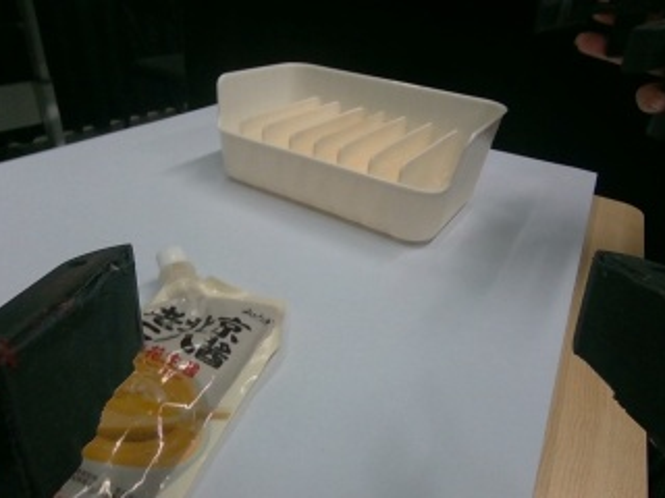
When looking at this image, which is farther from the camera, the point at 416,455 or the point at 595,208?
the point at 595,208

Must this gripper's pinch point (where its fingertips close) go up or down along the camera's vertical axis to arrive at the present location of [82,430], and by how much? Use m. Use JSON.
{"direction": "down", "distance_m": 0.020}

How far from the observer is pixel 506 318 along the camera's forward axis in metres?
0.29

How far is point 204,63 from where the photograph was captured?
1516mm

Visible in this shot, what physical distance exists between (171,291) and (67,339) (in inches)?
8.18

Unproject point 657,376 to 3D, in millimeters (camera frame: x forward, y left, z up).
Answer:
(70, -50, -20)

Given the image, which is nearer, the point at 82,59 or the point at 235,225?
the point at 235,225

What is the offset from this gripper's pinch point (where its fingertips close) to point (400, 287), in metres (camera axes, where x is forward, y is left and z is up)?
(0.198, -0.041, -0.019)

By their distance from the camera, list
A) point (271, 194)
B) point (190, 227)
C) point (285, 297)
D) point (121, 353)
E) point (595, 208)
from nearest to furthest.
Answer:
1. point (121, 353)
2. point (285, 297)
3. point (190, 227)
4. point (271, 194)
5. point (595, 208)

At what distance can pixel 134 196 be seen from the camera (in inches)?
15.29

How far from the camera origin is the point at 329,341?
10.22 inches

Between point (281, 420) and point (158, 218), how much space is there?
216 millimetres

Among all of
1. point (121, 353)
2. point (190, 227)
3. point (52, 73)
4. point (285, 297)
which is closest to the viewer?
point (121, 353)

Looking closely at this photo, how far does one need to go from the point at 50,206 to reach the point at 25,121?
1626 millimetres

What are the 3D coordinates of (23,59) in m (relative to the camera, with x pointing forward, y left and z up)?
(1.698, 1.201, 0.740)

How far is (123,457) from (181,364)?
1.82 inches

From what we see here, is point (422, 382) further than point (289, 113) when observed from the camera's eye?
No

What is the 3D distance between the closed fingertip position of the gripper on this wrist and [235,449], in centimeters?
12.5

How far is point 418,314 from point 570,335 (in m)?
0.10

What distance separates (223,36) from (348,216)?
49.92 inches

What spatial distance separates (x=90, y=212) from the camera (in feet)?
1.18

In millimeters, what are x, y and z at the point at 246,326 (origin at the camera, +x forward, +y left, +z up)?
(240, 46, -42)

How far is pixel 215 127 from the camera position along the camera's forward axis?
566mm

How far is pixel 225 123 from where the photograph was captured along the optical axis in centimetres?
42.1

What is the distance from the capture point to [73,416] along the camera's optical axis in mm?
64

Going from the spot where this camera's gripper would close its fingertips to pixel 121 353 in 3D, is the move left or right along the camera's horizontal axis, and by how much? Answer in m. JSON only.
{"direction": "left", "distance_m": 0.042}

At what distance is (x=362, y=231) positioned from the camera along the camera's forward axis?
14.68 inches
